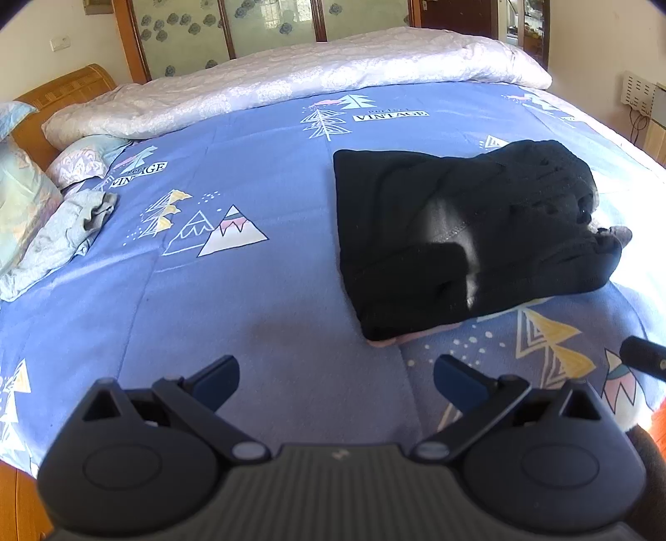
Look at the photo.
<question>Say which is more distant from the camera: the surface at x=320, y=108 or the surface at x=152, y=408.</question>
<answer>the surface at x=320, y=108</answer>
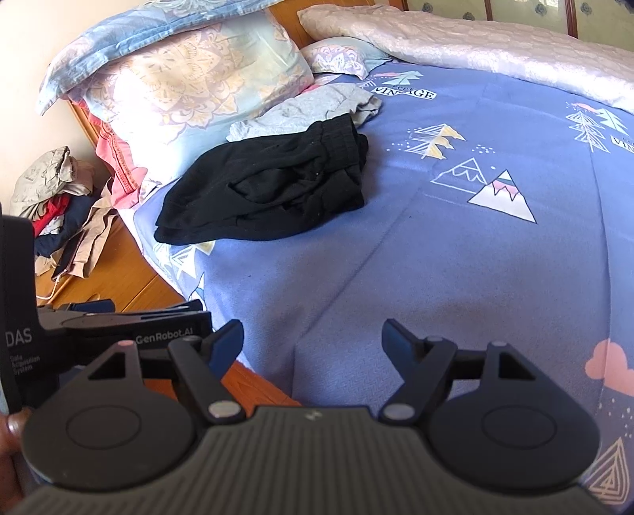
<question>Say which is more distant from the camera: the surface at x=528, y=240 or the surface at x=129, y=355.</question>
<answer>the surface at x=528, y=240</answer>
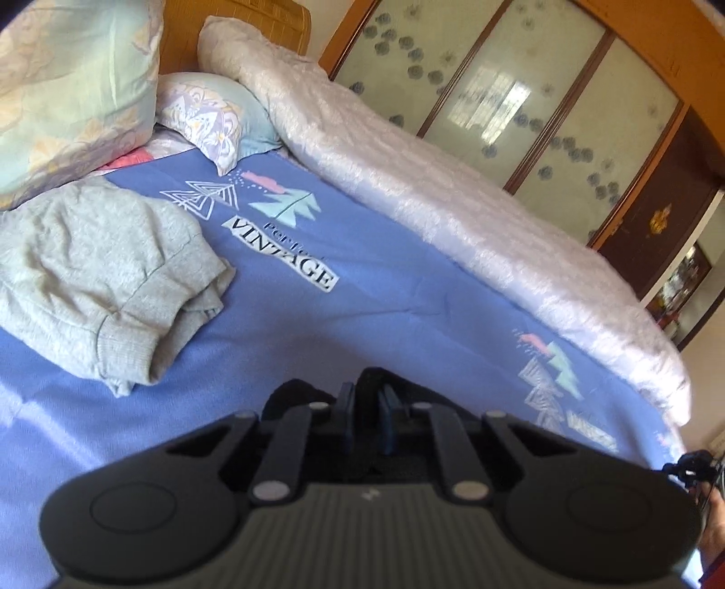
<question>Say which is more distant from the camera: the surface at x=408, y=100 or the surface at x=317, y=182.</question>
<answer>the surface at x=408, y=100</answer>
